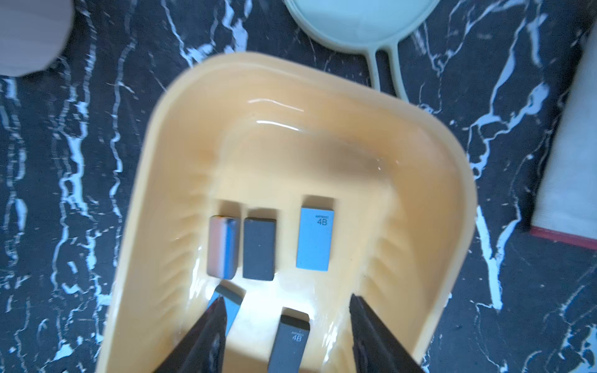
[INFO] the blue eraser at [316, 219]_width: 2.4 centimetres
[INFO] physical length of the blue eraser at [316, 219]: 4.4 centimetres
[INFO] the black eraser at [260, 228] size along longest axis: 4.5 centimetres
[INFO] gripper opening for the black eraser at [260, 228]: 2.4 centimetres
